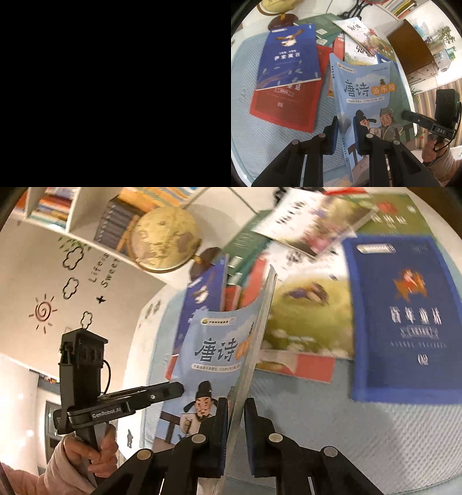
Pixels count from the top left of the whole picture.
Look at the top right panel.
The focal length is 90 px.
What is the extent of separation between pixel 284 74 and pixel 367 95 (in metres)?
0.18

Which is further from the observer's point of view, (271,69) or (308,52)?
(308,52)

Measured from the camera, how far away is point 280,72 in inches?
6.22

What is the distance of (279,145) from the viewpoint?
129 millimetres

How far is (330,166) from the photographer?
166mm

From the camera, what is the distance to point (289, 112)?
15.7 centimetres

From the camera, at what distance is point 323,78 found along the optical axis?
0.20 metres

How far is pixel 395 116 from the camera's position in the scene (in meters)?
0.15

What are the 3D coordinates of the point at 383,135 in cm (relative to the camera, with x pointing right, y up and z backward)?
(6.8, -7.2, -14.0)

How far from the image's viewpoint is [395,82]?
0.17m

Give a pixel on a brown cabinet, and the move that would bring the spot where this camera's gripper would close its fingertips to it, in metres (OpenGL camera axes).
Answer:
[411,47], offset (0.458, 0.371, -0.290)

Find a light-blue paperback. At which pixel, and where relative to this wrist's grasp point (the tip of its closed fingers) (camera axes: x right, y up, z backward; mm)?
[365, 89], offset (39, 48, -41)

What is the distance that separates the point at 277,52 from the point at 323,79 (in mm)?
153

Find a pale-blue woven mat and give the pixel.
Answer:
(245, 93)

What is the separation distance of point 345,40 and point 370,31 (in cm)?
19.5

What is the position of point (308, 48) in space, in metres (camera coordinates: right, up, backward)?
(-0.100, 0.127, -0.198)

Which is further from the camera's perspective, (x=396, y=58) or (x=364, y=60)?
(x=396, y=58)

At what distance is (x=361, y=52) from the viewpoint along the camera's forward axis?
28.2 cm

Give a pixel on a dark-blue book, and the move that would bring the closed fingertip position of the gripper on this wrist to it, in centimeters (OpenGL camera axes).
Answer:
(288, 57), offset (-14.0, 12.9, -4.2)

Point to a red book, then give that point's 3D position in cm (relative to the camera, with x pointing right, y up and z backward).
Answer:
(286,110), at (-12.4, -3.1, -15.3)

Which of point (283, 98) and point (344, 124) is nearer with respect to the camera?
point (344, 124)

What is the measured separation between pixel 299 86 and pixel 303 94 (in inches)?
0.76
